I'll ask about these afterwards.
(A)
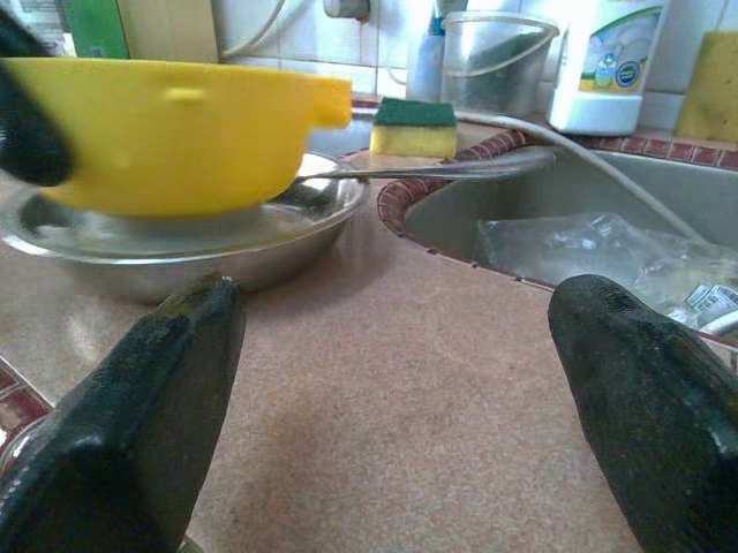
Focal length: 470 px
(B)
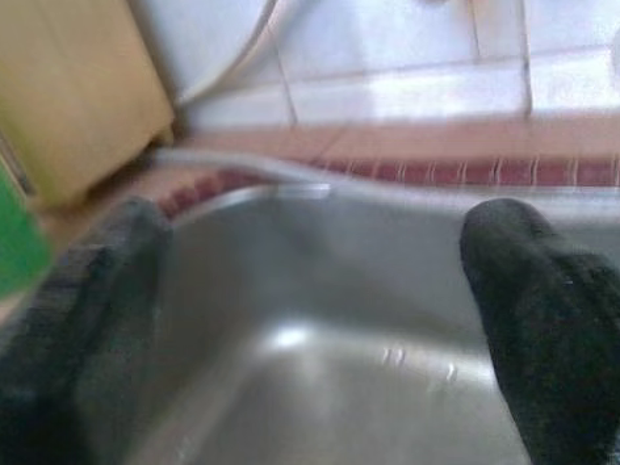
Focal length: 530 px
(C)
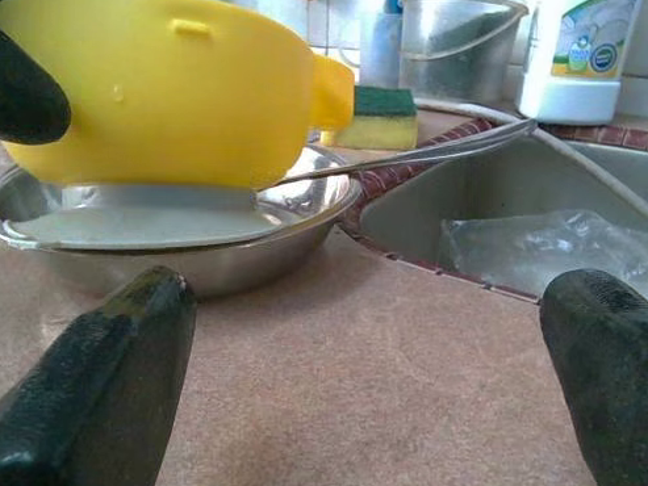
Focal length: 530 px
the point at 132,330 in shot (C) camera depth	72 millimeters
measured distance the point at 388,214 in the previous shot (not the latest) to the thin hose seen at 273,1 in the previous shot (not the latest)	180 millimeters
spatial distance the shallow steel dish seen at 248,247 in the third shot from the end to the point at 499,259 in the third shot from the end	305 millimeters
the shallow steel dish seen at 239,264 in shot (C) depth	168 millimeters
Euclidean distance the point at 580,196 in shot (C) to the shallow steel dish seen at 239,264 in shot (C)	382 millimeters
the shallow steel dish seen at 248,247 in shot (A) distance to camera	155 millimeters
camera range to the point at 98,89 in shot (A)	134 millimeters
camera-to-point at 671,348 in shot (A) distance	66 millimeters
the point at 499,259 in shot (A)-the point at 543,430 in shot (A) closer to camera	the point at 543,430 in shot (A)
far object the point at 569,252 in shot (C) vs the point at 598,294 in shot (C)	the point at 569,252 in shot (C)
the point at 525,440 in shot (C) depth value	128 millimeters
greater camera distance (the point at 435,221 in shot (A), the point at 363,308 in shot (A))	the point at 435,221 in shot (A)
